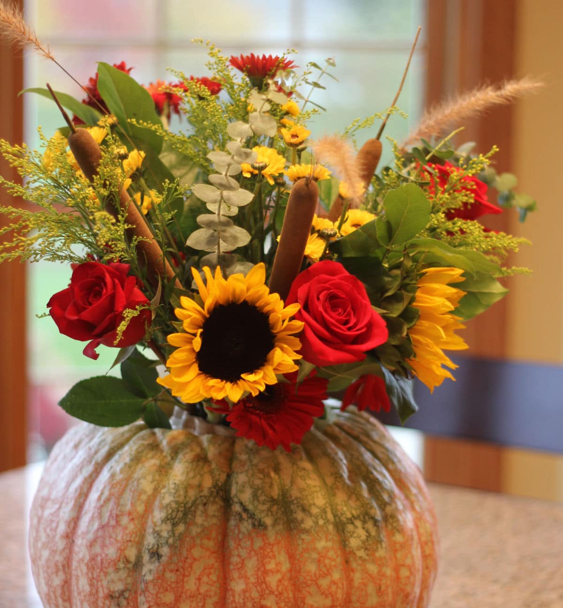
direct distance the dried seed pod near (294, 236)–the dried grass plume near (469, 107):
0.238m
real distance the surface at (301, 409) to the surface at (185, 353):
0.110m
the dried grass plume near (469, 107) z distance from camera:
0.854m
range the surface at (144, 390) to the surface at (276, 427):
0.137m
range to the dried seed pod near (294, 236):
0.709m
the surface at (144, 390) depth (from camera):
0.841m
